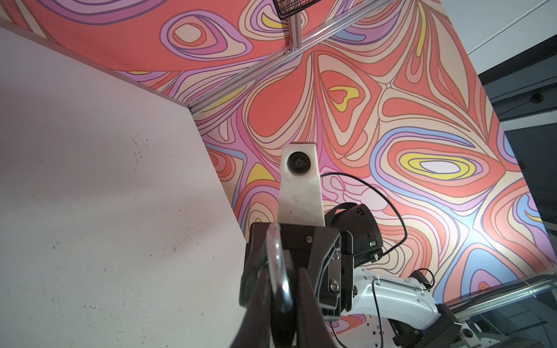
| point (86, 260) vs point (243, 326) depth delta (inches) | 7.7 |
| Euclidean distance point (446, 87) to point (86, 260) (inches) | 38.8 |
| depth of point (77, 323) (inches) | 8.9 |
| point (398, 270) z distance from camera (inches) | 27.5 |
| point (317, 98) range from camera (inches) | 28.2 |
